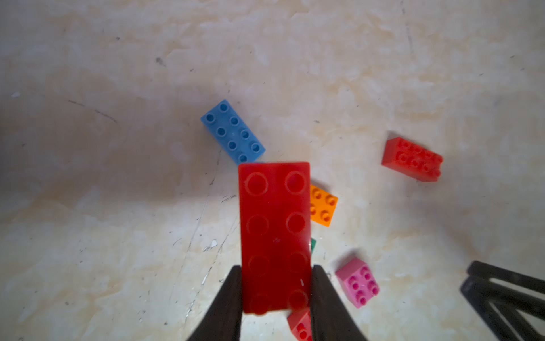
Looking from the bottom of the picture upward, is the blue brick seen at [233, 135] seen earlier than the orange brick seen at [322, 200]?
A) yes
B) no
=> B
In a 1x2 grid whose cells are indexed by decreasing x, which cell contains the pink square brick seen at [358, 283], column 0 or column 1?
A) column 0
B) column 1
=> A
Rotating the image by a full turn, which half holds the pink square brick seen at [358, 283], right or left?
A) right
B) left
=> A
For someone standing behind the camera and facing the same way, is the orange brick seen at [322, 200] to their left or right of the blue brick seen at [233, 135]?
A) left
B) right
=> B
